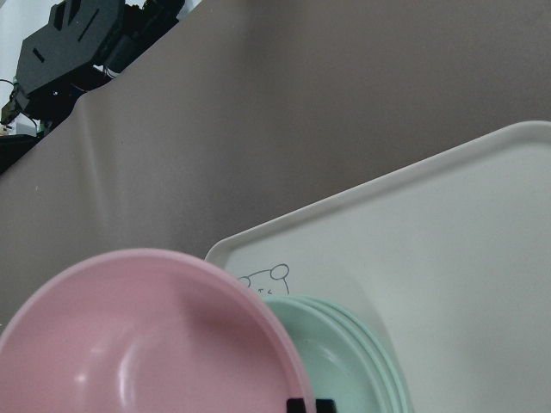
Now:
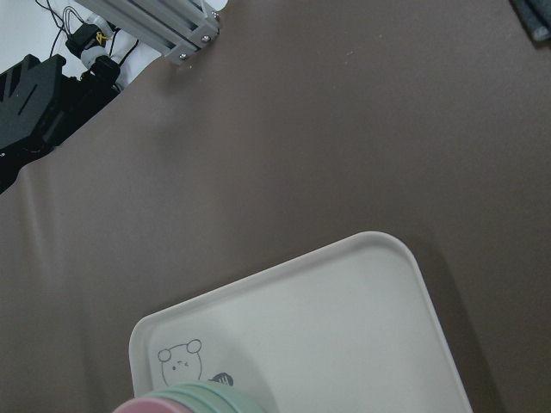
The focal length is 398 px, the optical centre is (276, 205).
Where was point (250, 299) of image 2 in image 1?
[353, 215]
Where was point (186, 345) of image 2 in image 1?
[269, 271]
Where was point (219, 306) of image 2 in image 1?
[313, 225]
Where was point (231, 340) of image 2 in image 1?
[327, 262]
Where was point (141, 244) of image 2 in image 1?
[215, 166]
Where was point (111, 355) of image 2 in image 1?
hidden
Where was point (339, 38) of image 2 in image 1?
out of view
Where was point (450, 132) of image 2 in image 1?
out of view
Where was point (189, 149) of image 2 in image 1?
[277, 56]
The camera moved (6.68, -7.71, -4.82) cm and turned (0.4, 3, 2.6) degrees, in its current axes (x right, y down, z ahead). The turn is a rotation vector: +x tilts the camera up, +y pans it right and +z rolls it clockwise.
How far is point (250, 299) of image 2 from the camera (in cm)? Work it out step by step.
In image 1: (353, 215)
Lens distortion: small
Without the rotation = (353, 215) rotated by (-0.4, -3, -2.6) degrees = (332, 215)
Shift in y = 215 - 299 = -84 px
Pixels from centre = 215 - 205 = 10 px
Depth = (focal length · move down - pixels from centre · move ahead) / shift = (398 · (-7.71) - 10 · (-4.82)) / (-84) = (-3068.58 - (-48.2)) / (-84) = -3020.38 / (-84) = 36.0 cm
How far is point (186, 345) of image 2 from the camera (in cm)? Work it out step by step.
In image 1: (269, 271)
Lens distortion: small
Without the rotation = (269, 271) rotated by (-0.4, -3, -2.6) degrees = (251, 275)
Shift in y = 275 - 345 = -70 px
Pixels from centre = 275 - 205 = 70 px
Depth = (focal length · move down - pixels from centre · move ahead) / shift = (398 · (-7.71) - 70 · (-4.82)) / (-70) = (-3068.58 - (-337.4)) / (-70) = -2731.18 / (-70) = 39.0 cm
